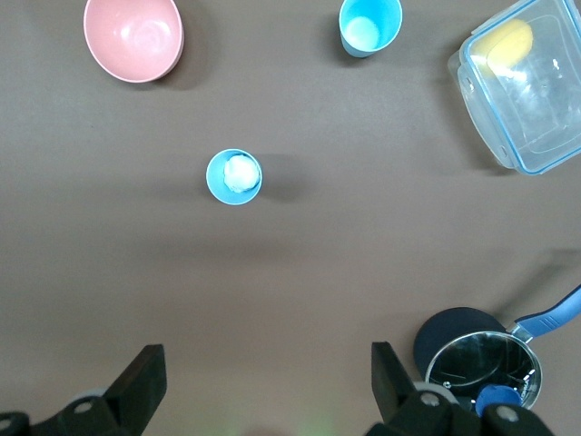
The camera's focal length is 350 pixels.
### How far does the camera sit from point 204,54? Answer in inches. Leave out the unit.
20.5

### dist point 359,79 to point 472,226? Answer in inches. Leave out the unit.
11.4

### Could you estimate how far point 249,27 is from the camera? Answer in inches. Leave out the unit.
20.0

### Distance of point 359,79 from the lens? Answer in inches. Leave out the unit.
20.4

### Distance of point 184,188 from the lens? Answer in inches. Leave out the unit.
22.3

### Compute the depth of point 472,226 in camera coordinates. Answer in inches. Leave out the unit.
21.9

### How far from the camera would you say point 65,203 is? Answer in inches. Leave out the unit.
22.9

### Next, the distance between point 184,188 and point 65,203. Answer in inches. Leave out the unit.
8.1

